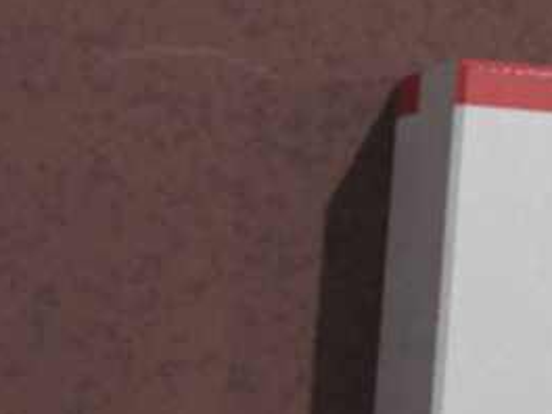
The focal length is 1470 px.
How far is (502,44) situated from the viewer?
0.167 meters

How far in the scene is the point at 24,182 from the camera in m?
0.159

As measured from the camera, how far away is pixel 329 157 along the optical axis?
0.539 feet

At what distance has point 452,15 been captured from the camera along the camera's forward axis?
0.546 ft

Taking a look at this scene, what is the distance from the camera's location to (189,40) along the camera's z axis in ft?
0.530
